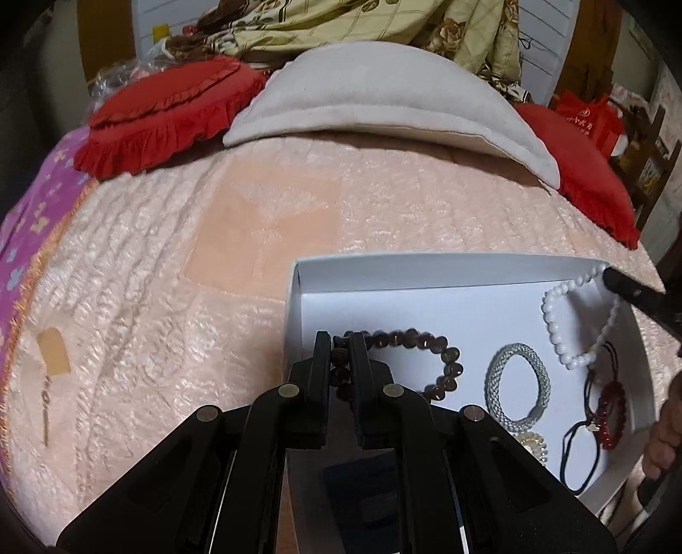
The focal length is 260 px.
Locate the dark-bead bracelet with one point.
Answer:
(431, 367)

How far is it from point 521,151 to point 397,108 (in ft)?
0.53

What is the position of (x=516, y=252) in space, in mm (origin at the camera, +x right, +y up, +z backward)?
(166, 25, -202)

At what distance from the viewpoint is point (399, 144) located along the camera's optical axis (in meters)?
0.28

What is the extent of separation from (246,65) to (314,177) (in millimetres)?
239

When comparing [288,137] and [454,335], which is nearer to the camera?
[454,335]

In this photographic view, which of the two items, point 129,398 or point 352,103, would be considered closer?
point 129,398

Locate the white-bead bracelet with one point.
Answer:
(571, 324)

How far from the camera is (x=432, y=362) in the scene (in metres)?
0.14

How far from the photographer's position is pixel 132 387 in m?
0.11

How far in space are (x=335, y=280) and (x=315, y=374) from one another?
0.07 meters

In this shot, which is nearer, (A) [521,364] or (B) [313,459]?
(B) [313,459]

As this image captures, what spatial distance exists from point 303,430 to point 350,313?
0.304 feet

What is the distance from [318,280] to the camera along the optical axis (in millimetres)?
152

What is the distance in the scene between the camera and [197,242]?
0.17m

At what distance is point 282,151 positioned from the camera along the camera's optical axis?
0.23m

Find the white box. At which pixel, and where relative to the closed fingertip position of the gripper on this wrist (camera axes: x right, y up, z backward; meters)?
(448, 266), offset (0.070, 0.042, -0.025)

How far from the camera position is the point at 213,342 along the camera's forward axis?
0.14m

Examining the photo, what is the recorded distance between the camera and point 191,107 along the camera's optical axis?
0.706 ft

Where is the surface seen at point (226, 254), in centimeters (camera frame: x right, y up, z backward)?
(-7.5, 1.7, -16.8)
